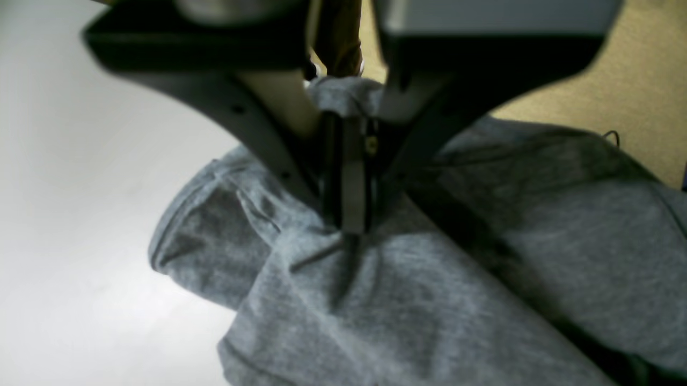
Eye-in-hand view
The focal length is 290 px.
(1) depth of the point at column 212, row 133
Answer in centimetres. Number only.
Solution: 21.9
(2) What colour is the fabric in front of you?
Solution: Grey.
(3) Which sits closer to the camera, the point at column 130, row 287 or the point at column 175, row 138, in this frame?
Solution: point at column 130, row 287
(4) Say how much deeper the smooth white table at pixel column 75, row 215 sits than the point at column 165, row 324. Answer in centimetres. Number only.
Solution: 3.5
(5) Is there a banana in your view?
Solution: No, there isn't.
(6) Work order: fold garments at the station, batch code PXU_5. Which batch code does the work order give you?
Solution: The batch code is PXU_5.
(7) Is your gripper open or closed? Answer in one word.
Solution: Closed
